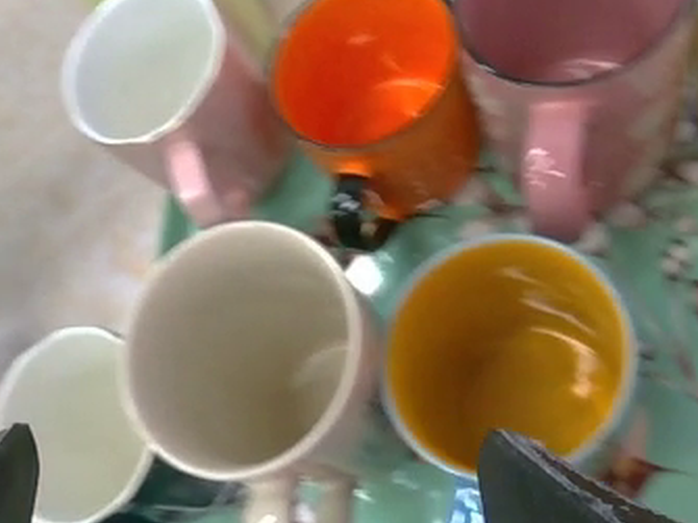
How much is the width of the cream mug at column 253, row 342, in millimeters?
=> ~80 mm.
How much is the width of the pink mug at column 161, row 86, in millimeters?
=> ~72 mm.
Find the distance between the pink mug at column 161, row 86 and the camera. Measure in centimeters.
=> ~41.2 cm.
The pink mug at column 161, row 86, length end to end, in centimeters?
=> ~12.1 cm.
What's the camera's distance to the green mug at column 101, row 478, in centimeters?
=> ~35.6 cm.
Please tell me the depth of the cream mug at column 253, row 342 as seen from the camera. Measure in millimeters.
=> ~358 mm.
